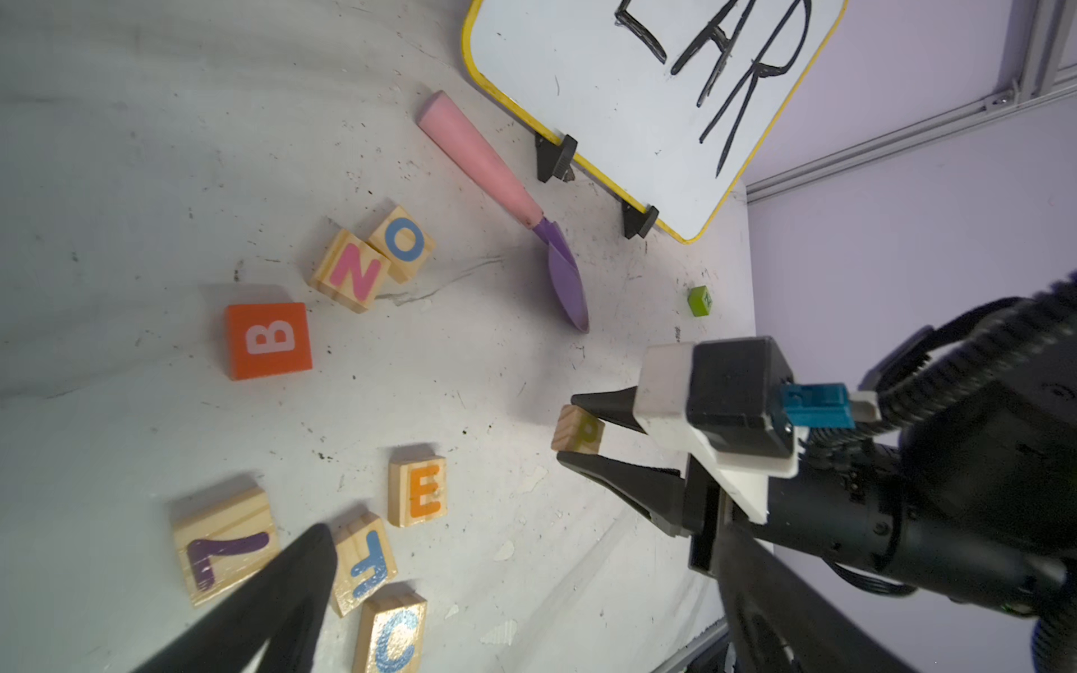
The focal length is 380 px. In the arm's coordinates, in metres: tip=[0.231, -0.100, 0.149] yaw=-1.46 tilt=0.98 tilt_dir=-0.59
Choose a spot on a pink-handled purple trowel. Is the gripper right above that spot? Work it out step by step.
Pink-handled purple trowel: at (483, 158)
Going straight down, the gripper lands at: (343, 484)
Error right in the image ≈ 0.062 m
Error up in the image ≈ 0.191 m
Image right, in the arm's axes = (cos(yaw), sin(yaw)) = (cos(-1.46), sin(-1.46)) = (0.111, -0.994)
Image up, in the arm's axes = (-sin(yaw), cos(yaw)) = (0.994, 0.111)
Move = error right × image right + error up × image up = 0.062 × (0.111, -0.994) + 0.191 × (0.994, 0.111) = (0.197, -0.040) m
New position = tip + move = (0.231, -0.100) + (0.197, -0.040) = (0.428, -0.140) m
Length of the move = √(0.197² + (-0.040)²) = 0.201 m
Lined up (within 0.02 m)? 0.201 ≥ 0.02, so no
